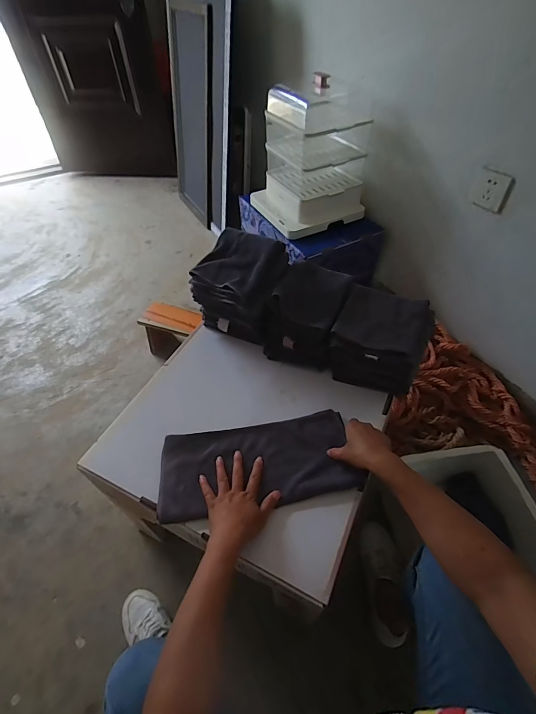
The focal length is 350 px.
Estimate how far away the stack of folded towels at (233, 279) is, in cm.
81.5
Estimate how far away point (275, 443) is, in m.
0.64
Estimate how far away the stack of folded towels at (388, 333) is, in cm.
75.6
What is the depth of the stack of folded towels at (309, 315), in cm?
81.4
